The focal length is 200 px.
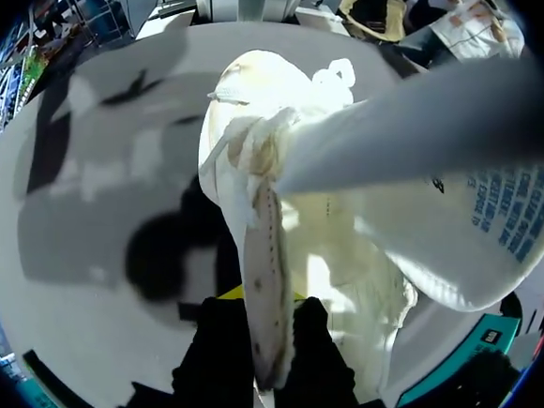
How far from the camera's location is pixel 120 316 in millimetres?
126

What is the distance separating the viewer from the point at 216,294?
148mm

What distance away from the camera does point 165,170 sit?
0.509 feet

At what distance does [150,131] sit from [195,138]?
0.050 metres

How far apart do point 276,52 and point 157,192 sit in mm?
209

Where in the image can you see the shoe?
[264,265]

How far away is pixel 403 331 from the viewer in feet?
0.557

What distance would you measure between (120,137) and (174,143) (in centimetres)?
6.8

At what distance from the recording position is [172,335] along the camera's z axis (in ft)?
0.439

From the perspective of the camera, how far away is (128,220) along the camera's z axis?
14.3 cm

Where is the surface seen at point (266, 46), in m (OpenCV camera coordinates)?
(-0.006, -0.200, 0.193)

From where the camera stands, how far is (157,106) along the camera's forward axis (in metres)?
0.161

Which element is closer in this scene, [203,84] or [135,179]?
[135,179]

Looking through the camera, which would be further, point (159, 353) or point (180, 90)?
point (180, 90)

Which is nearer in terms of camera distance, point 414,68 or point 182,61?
point 182,61

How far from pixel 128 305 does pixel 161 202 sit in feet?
0.344

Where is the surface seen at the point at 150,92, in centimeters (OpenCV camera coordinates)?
(-13.2, -12.3, 16.2)

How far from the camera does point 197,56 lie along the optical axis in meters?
0.176
